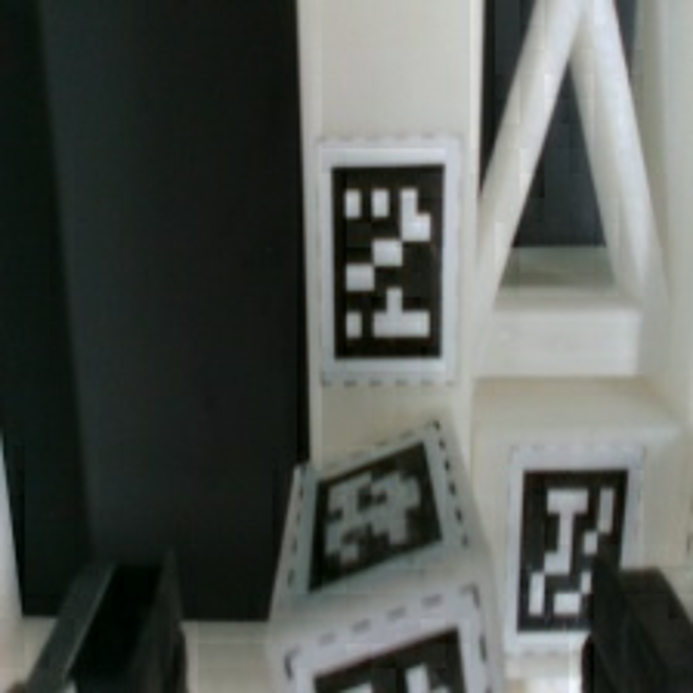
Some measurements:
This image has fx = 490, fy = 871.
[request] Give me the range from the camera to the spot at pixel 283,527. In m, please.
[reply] 0.207 m.
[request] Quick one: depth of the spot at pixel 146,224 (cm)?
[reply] 18.6 cm.
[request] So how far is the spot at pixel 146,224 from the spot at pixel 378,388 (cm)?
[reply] 12.9 cm.
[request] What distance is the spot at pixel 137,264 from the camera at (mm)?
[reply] 189 mm.
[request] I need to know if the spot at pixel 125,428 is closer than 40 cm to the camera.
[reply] Yes.
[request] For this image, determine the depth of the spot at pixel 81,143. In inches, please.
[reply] 7.2 in.
